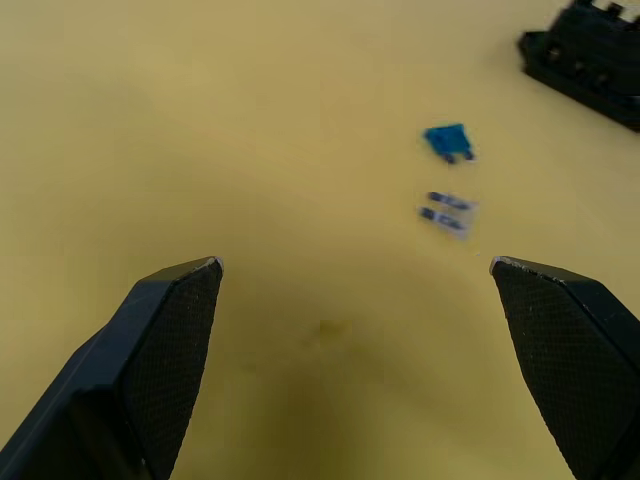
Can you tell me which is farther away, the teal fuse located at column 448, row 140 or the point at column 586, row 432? The teal fuse located at column 448, row 140
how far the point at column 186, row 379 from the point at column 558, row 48 241 mm
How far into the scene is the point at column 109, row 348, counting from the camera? 61 mm
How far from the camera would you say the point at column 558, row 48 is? 211 mm
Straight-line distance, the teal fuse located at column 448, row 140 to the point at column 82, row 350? 155 mm
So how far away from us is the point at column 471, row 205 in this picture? 160 mm
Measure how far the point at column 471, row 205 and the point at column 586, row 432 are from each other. 105 mm
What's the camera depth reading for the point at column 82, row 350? 62 mm
